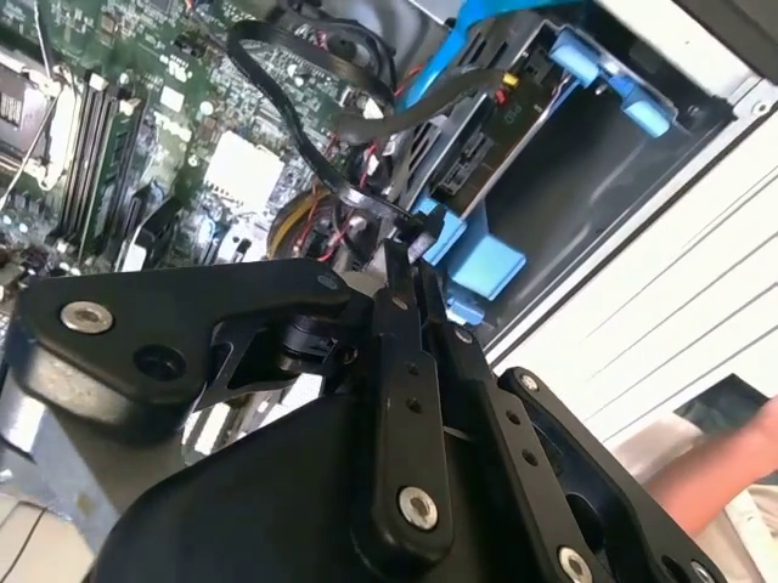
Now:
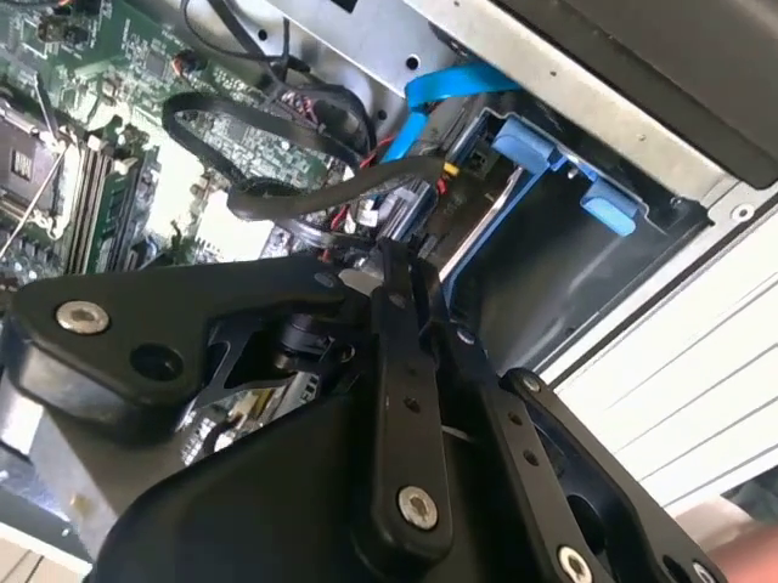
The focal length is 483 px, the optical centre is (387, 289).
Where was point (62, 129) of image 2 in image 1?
[56, 68]
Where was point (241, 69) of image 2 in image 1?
[252, 3]
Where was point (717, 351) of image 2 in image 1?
[690, 271]
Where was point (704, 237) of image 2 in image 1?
[727, 132]
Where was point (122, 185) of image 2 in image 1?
[126, 127]
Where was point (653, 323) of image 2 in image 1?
[635, 248]
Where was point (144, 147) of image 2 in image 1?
[147, 87]
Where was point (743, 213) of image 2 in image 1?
[762, 108]
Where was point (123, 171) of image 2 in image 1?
[128, 112]
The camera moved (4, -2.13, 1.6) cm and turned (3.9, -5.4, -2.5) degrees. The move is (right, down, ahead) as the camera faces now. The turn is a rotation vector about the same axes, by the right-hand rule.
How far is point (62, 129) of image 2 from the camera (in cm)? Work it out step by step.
Same point in image 1: (56, 68)
Lens distortion: small
Without the rotation = (56, 68) rotated by (-3.9, 5.4, 2.5) degrees = (135, 105)
Parallax in x = 135 − 62 = 73 px
Pixels from centre = 135 − 387 = -252 px
Depth = (focal length × move right − pixels from centre × move ahead) / parallax = (483 × 4 − (-252) × 1.6) / 73 = (1932 − (-403.2)) / 73 = 2335.2 / 73 = 32.0 cm
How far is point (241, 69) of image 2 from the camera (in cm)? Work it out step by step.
Same point in image 1: (252, 3)
Lens distortion: small
Without the rotation = (252, 3) rotated by (-3.9, 5.4, 2.5) degrees = (315, 47)
Parallax in x = 315 − 241 = 74 px
Pixels from centre = 315 − 387 = -72 px
Depth = (focal length × move right − pixels from centre × move ahead) / parallax = (483 × 4 − (-72) × 1.6) / 74 = (1932 − (-115.2)) / 74 = 2047.2 / 74 = 27.7 cm
